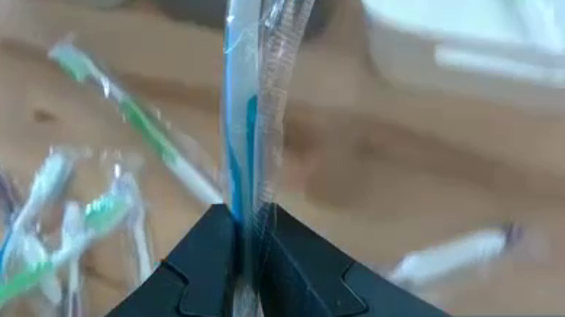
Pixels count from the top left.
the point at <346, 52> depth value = 292mm
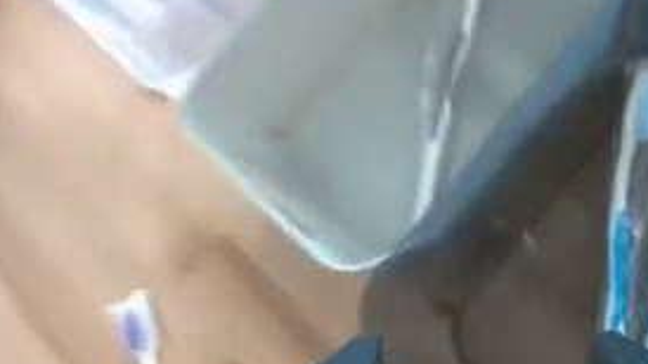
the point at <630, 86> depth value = 330mm
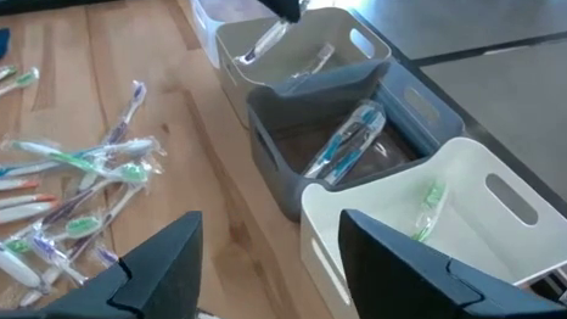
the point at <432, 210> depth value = 412mm
